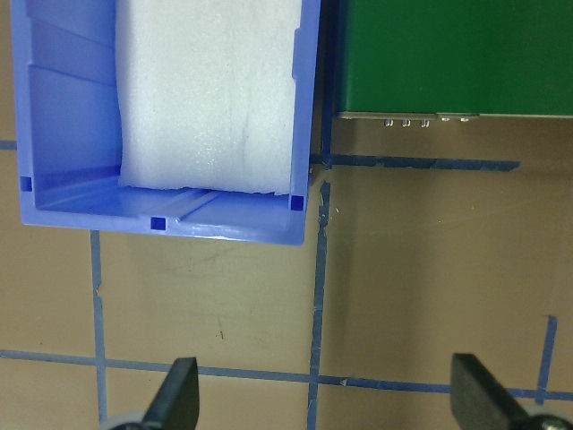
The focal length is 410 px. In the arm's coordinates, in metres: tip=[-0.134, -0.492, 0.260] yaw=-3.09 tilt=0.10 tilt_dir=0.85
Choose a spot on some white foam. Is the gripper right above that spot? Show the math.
White foam: at (206, 82)
Spot straight below the gripper: (320, 227)
Gap right in the picture ≈ -0.105 m
Gap up in the picture ≈ 0.139 m
Picture right, in the arm's axes = (cos(yaw), sin(yaw)) = (cos(-3.09), sin(-3.09)) = (-0.999, -0.052)
Picture up, in the arm's axes = (-sin(yaw), cos(yaw)) = (0.052, -0.999)
Move = gap right × picture right + gap up × picture up = -0.105 × (-0.999, -0.052) + 0.139 × (0.052, -0.999) = (0.112, -0.133) m
Target = tip + move = (-0.134, -0.492) + (0.112, -0.133) = (-0.022, -0.625) m
Length of the move = √(0.112² + (-0.133)²) = 0.174 m
Lined up (within 0.02 m)? 0.174 ≥ 0.02, so no
